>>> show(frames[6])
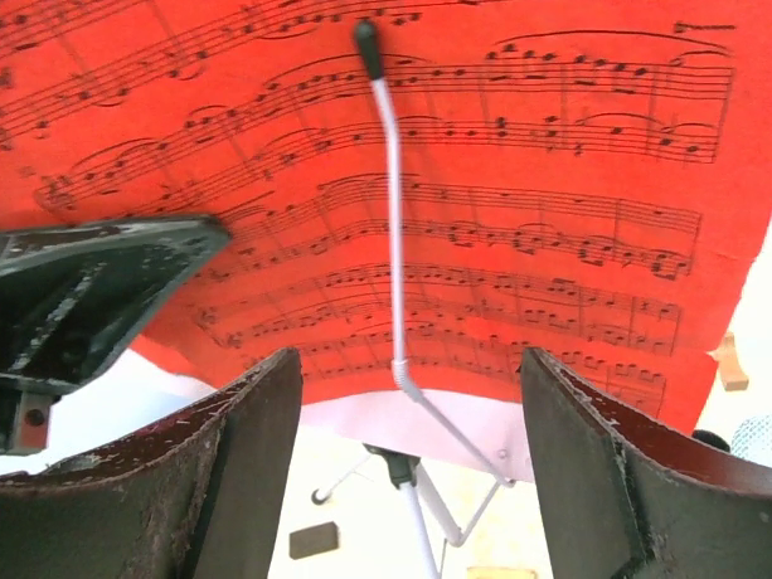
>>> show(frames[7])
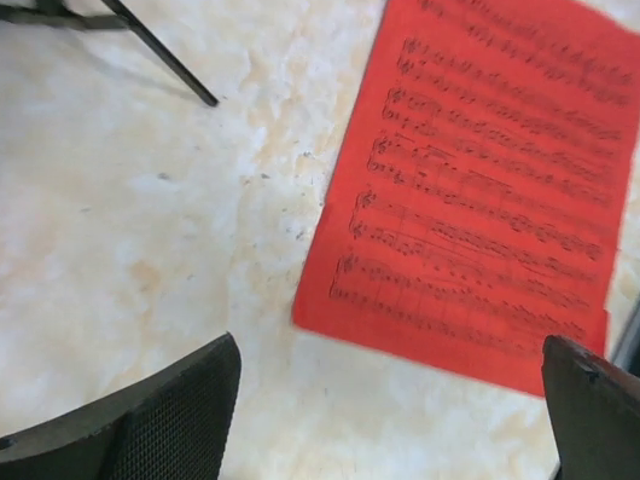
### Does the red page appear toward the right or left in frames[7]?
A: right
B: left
A: right

